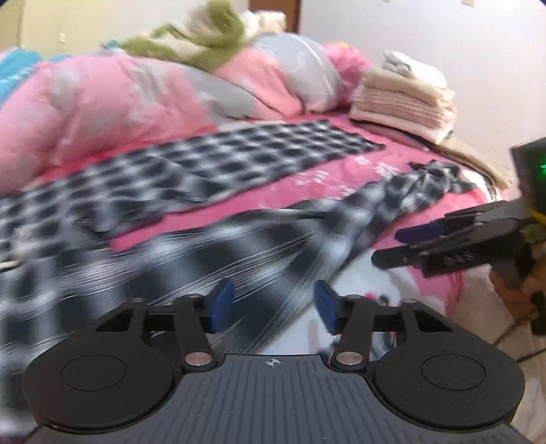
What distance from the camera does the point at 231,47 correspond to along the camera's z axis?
492mm

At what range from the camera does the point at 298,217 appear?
253 mm

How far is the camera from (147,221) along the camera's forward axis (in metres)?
0.251

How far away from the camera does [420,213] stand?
31.1 centimetres

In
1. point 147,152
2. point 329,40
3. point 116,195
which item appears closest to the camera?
point 116,195

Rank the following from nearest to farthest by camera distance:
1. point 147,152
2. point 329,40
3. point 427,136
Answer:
1. point 147,152
2. point 427,136
3. point 329,40

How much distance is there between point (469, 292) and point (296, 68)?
25.58 inches

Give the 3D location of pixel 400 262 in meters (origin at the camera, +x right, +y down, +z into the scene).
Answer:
(0.107, 0.033, 0.197)

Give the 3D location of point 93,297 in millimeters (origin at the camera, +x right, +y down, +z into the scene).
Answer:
(-142, 58, 158)

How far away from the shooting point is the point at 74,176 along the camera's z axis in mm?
344

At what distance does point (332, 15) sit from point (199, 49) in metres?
1.767

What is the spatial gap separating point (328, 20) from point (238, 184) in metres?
2.065

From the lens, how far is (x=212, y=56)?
0.479m

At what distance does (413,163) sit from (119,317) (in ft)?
1.791

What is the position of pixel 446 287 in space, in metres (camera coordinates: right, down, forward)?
(0.185, 0.068, 0.224)

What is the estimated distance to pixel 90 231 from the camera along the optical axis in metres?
0.212

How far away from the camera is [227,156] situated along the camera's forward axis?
0.435 m

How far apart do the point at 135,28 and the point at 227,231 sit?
2.609 m

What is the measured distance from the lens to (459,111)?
115.2 centimetres

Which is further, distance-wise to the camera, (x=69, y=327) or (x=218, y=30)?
(x=218, y=30)

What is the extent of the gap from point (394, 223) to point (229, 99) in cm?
46.3

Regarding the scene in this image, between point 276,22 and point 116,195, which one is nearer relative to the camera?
point 116,195

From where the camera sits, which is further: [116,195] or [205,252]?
[116,195]
